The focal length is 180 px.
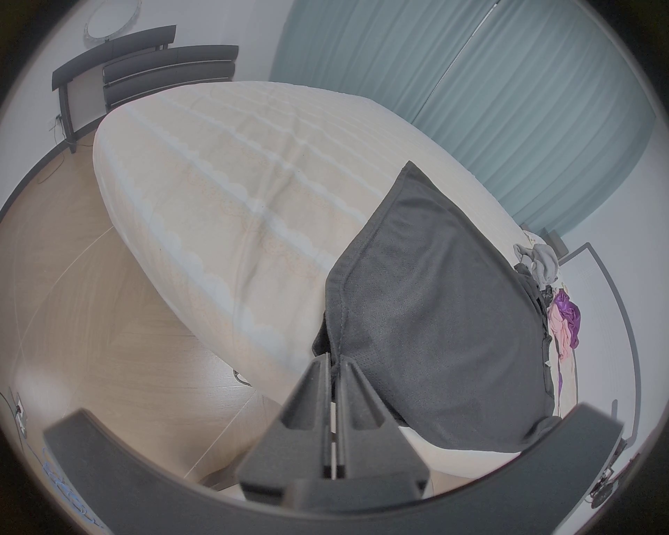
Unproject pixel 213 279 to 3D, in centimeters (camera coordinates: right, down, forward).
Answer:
(-8.7, 0.9, 11.7)

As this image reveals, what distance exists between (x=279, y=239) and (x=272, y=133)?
205 mm

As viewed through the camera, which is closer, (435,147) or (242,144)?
(242,144)

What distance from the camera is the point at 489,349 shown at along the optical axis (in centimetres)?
17.8

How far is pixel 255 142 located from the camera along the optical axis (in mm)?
203

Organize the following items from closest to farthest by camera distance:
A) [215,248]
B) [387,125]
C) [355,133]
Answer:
[215,248] < [355,133] < [387,125]

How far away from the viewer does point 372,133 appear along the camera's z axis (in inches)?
15.85

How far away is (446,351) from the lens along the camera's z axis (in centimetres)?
15.0

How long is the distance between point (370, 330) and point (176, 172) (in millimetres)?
240

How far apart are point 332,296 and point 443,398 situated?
0.14 metres

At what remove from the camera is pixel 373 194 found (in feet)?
0.79

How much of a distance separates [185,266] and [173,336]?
0.47 metres

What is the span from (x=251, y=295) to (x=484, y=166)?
1.80 metres

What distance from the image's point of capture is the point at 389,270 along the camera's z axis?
0.17 metres

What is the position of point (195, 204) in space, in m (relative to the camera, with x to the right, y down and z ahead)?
(-0.124, -0.057, 0.132)

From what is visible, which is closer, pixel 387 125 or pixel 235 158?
pixel 235 158

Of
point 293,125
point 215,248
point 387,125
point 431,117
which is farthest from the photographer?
point 431,117

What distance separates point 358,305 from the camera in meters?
0.14

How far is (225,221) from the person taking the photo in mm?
137

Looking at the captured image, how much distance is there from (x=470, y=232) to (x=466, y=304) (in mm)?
197

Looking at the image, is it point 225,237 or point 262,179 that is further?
point 262,179

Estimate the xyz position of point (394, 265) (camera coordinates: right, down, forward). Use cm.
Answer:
(6.1, -0.3, 17.6)

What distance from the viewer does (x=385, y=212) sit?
0.22 meters
